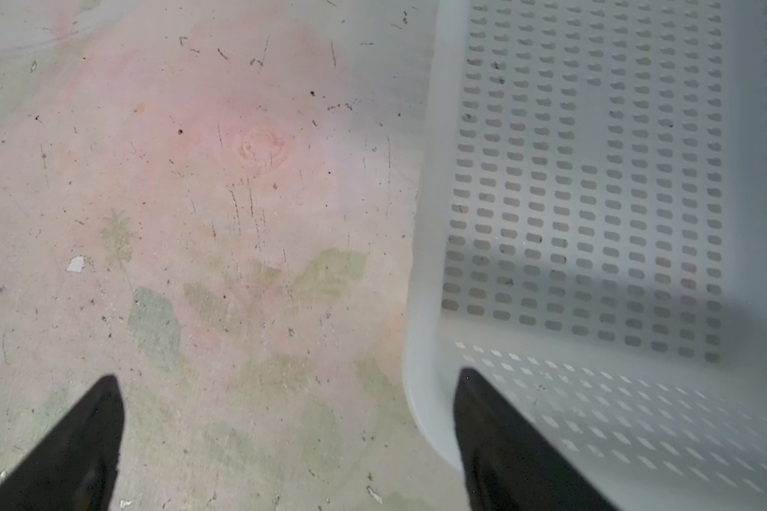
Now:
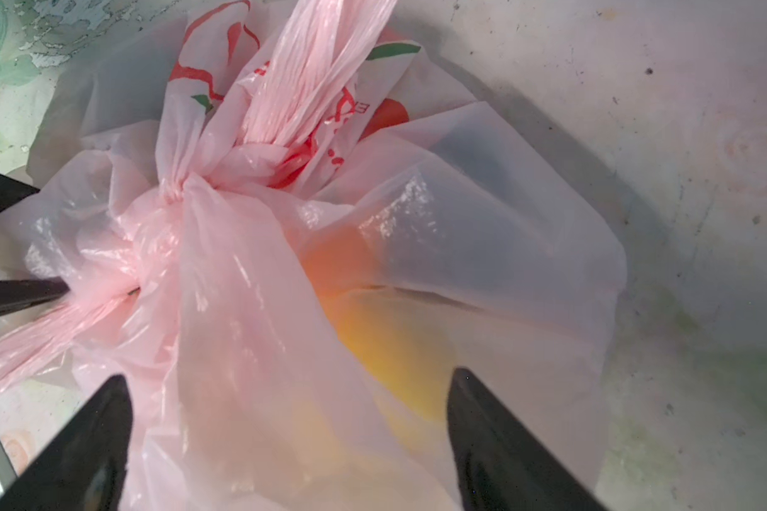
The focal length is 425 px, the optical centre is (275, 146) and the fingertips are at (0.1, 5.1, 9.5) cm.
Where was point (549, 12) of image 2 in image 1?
[105, 126]
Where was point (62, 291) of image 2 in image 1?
out of view
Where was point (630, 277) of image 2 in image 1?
[234, 266]
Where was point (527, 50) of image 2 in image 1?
[104, 159]
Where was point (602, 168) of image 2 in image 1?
[186, 209]
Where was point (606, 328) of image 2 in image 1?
[238, 309]
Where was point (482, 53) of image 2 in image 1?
[77, 178]
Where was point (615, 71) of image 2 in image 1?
[162, 142]
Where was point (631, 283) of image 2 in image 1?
[236, 270]
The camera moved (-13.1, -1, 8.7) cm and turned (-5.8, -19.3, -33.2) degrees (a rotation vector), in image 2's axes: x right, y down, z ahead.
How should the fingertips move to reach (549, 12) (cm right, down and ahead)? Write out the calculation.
Same point in image 1: (105, 126)
Lens distortion: small
Corrected for the turn = (105, 126) rotated by (5.8, 19.3, 33.2) degrees = (296, 40)
Disparity in x = 296 − 549 = -253 px
Pixels from centre = 296 − 275 = 21 px
Depth = (focal length × move right − pixels from centre × move ahead) / disparity = (425 × (-13.1) − 21 × 8.7) / (-253) = (-5567.5 − 182.7) / (-253) = -5750.2 / (-253) = 22.7 cm
Right of the camera ≈ 14.6 cm
Down from the camera ≈ -6.7 cm
From the fingertips = (right, down, depth) − fingertips = (14.6, -6.7, 22.7) − (0.1, 5.1, 9.5) = (14.5, -11.8, 13.2) cm
Would closing now pinch that exact spot? no
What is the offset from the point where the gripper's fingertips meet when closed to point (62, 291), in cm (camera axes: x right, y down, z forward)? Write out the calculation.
Same point in image 1: out of view, so can't triangulate
Depth ≈ 16.6 cm
Right of the camera ≈ -8.4 cm
Down from the camera ≈ 5.3 cm
From the fingertips = (right, down, depth) − fingertips = (-8.4, 5.3, 16.6) − (0.1, 5.1, 9.5) = (-8.5, 0.2, 7.1) cm
Would closing now pinch that exact spot? no
